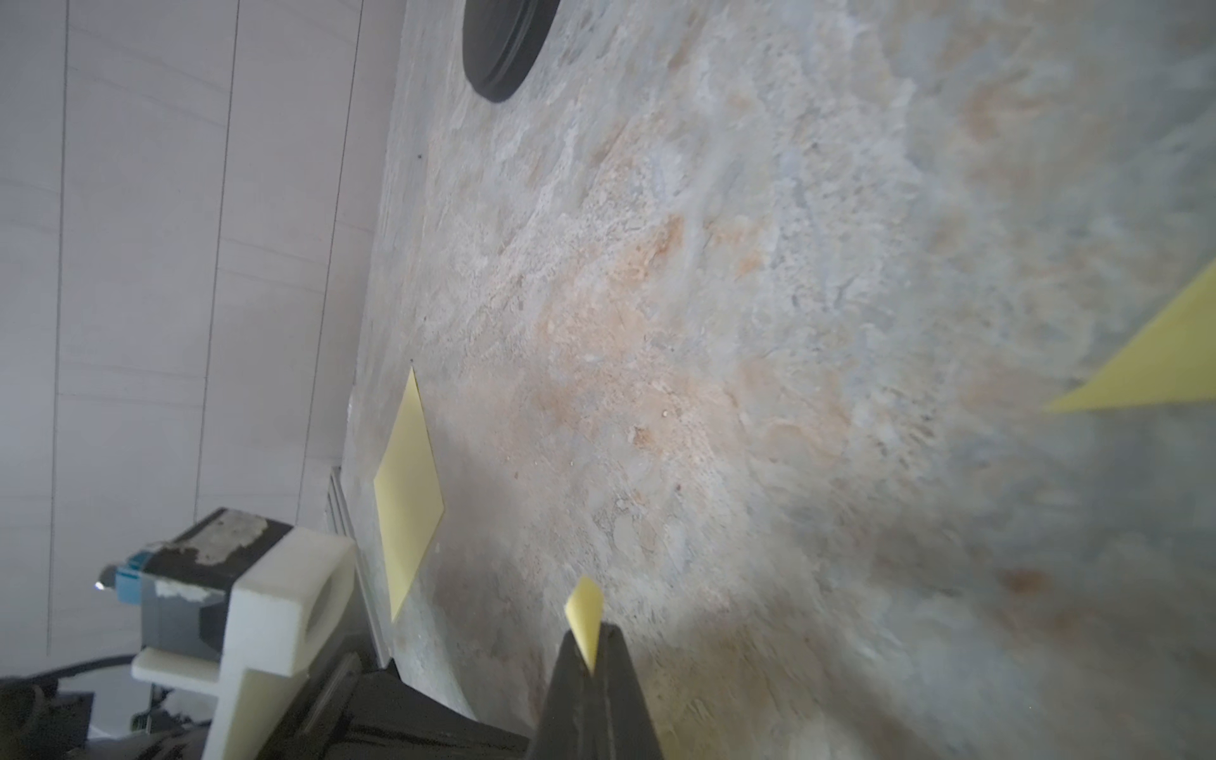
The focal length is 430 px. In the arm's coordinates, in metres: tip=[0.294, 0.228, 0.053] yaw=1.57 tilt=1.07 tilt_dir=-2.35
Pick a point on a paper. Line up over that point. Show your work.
Paper: at (587, 609)
Where the gripper would land: (710, 615)
Offset right in the image ≈ 0.001 m
Offset up in the image ≈ 0.007 m
Image right, in the arm's axes = (cos(yaw), sin(yaw)) = (cos(1.57), sin(1.57)) = (0.001, 1.000)
Image up, in the arm's axes = (-sin(yaw), cos(yaw)) = (-1.000, 0.001)
Move = offset right × image right + offset up × image up = 0.001 × (0.001, 1.000) + 0.007 × (-1.000, 0.001) = (-0.007, 0.001) m
Goal = tip + move = (0.294, 0.228) + (-0.007, 0.001) = (0.287, 0.229) m
Length of the move = √((-0.007)² + 0.001²) = 0.007 m
Lined up to begin with (within 0.02 m)? 0.007 < 0.02, so yes
